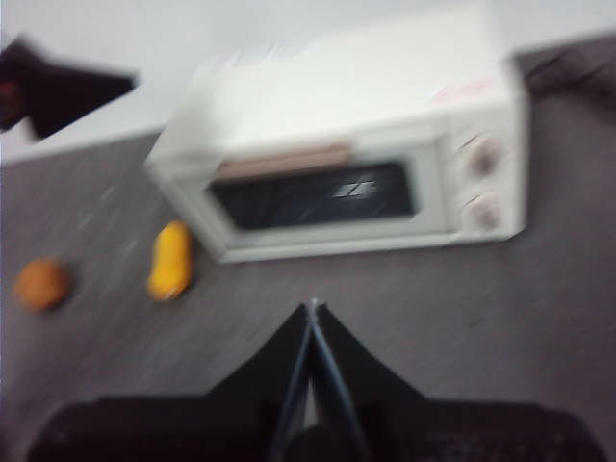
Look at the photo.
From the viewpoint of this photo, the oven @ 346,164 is 39.2 centimetres away.
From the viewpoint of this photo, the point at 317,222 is 50.4 centimetres away.
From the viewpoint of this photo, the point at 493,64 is 39.0 centimetres away.
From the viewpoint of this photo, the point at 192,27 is 77.2 centimetres away.
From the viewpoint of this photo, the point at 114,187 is 80.8 centimetres away.
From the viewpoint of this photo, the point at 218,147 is 42.1 centimetres away.
